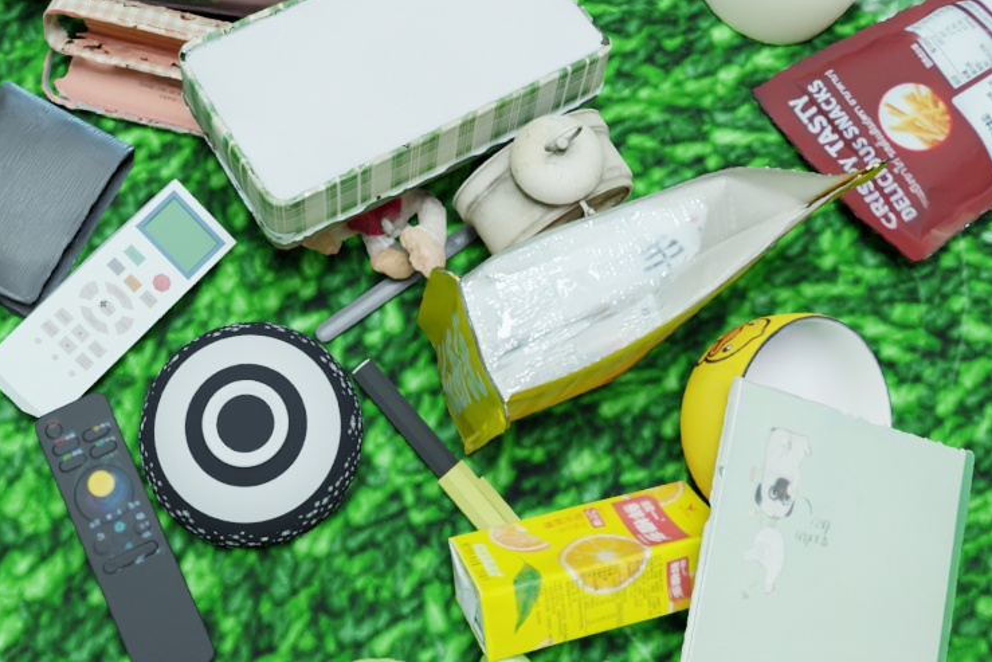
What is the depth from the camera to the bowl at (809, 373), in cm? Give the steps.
Edges: (680, 440), (878, 362)
True span across the line of sight: about 11.2 cm
Span in the image = sqrt((878 - 680)^2 + (440 - 362)^2) = 213 px
Focal length: about 1230 px
Distance = focal length * true span / span in the image = 1230 * 11.2 / 213 = 64.7 cm
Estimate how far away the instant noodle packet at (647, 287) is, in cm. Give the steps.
Edges: (444, 397), (883, 167)
True span across the line of sight: about 25.3 cm
Span in the image = sqrt((883 - 444)^2 + (397 - 167)^2) = 496 px
Distance = focal length * true span / span in the image = 1230 * 25.3 / 496 = 62.7 cm
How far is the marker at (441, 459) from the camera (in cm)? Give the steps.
Edges: (354, 368), (504, 525)
True span across the line of sight: about 11.8 cm
Span in the image = sqrt((504 - 354)^2 + (525 - 368)^2) = 217 px
Distance = focal length * true span / span in the image = 1230 * 11.8 / 217 = 66.9 cm
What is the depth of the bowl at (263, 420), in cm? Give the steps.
Edges: (250, 323), (250, 547)
True span across the line of sight: about 11.7 cm
Span in the image = 547 - 323 = 224 px
Distance = focal length * true span / span in the image = 1230 * 11.7 / 224 = 64.2 cm
